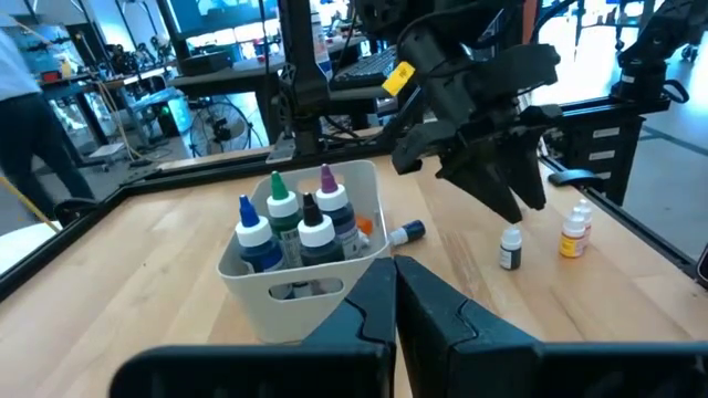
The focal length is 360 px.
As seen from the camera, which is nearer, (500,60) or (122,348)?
(500,60)

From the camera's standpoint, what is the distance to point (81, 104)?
3731 mm

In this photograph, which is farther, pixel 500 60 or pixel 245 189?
pixel 245 189

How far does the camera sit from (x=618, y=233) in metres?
0.36

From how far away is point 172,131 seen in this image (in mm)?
4286

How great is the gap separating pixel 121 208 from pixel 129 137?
3.99 metres

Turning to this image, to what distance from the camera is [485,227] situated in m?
0.41

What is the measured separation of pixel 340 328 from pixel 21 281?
0.60 metres

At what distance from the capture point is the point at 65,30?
11.420 feet

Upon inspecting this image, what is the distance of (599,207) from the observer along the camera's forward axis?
0.41 metres

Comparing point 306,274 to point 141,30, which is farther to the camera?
point 141,30

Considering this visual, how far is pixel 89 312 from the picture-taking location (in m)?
0.39

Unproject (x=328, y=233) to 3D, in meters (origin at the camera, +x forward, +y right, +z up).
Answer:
(0.276, -0.022, -0.024)

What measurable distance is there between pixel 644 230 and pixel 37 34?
184.81 inches

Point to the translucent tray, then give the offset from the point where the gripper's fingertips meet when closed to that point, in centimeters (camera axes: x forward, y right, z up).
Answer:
(290, 297), offset (18.1, -6.4, -5.8)

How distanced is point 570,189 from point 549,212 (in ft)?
0.22

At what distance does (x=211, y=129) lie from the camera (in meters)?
3.33

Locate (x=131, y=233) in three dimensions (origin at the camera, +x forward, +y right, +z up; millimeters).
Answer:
(543, -345, -47)
